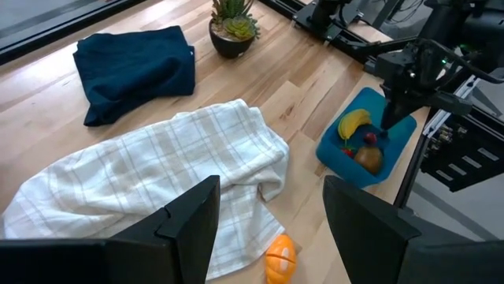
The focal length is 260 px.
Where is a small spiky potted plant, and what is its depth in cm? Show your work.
Pixel: (233, 27)
Edges: (209, 29), (257, 29)
Size in the image = 257 − 209 = 48 px
Real size ≈ 10.4 cm
Distance from the camera = focal length × real size ÷ size in the image = 260 × 10.4 ÷ 48 = 56.3 cm
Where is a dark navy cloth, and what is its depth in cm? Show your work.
Pixel: (135, 65)
Edges: (82, 82), (194, 64)
Size in the image = √((194 − 82)² + (82 − 64)²) = 113 px
Real size ≈ 21.3 cm
Distance from the camera = focal length × real size ÷ size in the image = 260 × 21.3 ÷ 113 = 49.0 cm
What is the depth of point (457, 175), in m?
0.70
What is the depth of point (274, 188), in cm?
42.6
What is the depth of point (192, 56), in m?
0.56
